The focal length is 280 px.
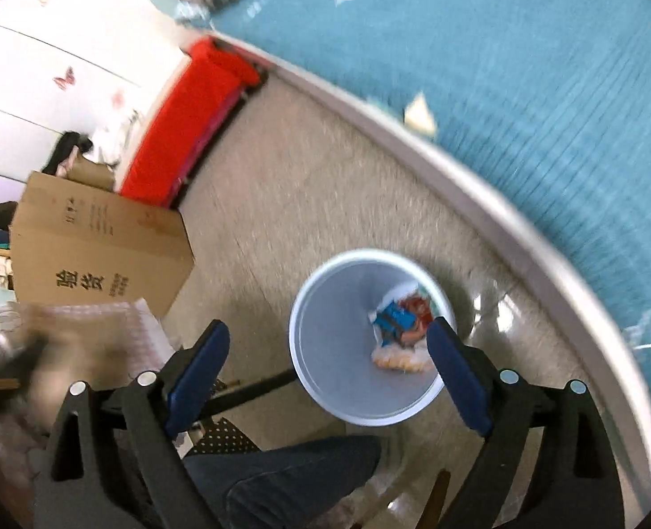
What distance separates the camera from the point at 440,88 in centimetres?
16.3

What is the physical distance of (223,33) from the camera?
0.50m

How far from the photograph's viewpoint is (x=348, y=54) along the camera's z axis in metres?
0.22

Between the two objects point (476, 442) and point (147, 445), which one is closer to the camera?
point (147, 445)

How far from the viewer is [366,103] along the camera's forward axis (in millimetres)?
223

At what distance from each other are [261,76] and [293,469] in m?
1.30

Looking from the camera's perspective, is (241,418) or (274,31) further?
(241,418)

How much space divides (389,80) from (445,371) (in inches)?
8.71

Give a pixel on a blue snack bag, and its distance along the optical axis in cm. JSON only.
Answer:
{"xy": [394, 322], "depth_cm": 53.6}

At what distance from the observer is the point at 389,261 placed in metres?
0.35

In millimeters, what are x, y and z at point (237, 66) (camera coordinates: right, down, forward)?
(-364, -801, 867)

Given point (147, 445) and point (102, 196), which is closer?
point (147, 445)

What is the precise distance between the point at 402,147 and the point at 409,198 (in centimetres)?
39.4

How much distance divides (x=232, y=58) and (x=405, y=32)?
988 mm

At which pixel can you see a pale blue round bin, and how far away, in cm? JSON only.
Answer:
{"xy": [327, 365], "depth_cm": 45.6}

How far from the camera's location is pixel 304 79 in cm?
30.8

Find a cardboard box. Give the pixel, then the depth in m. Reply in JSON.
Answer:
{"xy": [95, 253], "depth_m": 0.756}

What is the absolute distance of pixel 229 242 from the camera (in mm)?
971

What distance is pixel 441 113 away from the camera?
166 mm

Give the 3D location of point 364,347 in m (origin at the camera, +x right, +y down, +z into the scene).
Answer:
(0.082, 0.177, 0.563)
